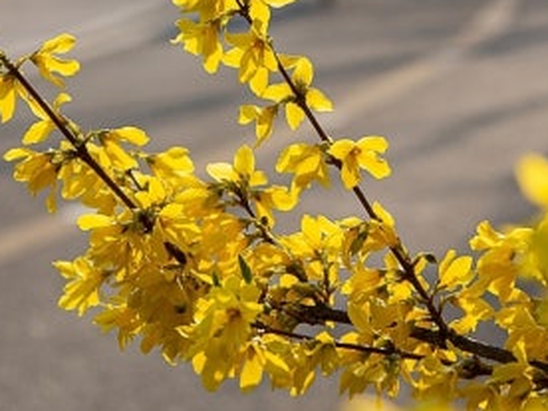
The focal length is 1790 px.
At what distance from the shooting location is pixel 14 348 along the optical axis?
241 inches

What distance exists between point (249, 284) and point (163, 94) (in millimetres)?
8823

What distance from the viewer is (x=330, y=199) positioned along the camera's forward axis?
287 inches

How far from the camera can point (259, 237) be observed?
191 cm

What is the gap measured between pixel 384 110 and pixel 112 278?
7955mm

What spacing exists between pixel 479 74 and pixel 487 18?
2.69m

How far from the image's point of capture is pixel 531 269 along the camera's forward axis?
50.5 inches

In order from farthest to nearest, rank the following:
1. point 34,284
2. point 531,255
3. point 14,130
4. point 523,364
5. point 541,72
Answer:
point 541,72
point 14,130
point 34,284
point 523,364
point 531,255

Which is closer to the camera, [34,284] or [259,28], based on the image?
[259,28]

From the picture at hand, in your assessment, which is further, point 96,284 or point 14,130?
point 14,130

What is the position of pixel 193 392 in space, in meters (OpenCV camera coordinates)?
(-0.25, 0.58, 5.66)

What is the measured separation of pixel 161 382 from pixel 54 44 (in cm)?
386

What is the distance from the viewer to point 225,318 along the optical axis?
1673 mm

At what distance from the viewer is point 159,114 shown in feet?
32.3

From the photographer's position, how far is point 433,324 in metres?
1.86

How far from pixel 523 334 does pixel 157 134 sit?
7.53 metres

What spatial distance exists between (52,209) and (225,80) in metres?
8.92

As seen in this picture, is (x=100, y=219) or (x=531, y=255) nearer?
(x=531, y=255)

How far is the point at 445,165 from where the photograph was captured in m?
8.41

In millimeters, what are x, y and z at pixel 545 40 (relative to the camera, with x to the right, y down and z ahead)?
(1869, -1138, 12237)

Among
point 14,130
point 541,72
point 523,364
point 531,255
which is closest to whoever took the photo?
point 531,255

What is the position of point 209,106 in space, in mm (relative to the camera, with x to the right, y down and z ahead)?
(-356, -551, 9986)

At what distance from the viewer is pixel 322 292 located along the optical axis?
1.88 m
